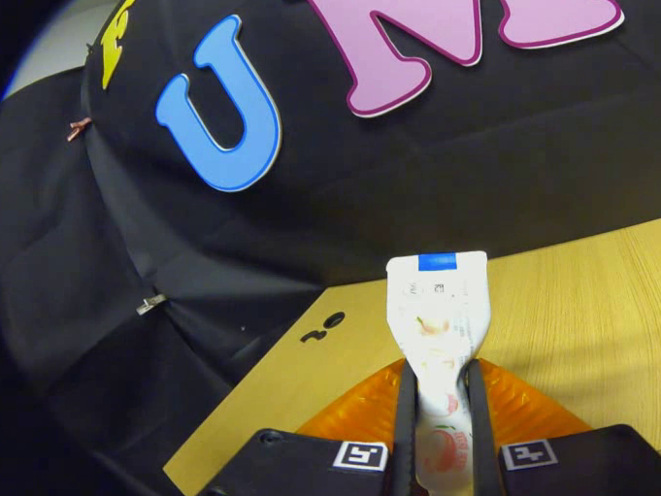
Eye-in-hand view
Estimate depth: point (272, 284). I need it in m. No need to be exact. Depth: 0.77m.
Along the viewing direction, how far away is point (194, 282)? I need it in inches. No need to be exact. 32in, roughly.
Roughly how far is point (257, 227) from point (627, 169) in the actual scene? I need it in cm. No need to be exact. I get 66cm.
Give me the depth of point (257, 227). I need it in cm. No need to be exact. That's 65cm.
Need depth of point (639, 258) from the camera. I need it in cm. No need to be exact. Depth: 25cm.
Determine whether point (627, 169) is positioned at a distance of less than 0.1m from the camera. No.
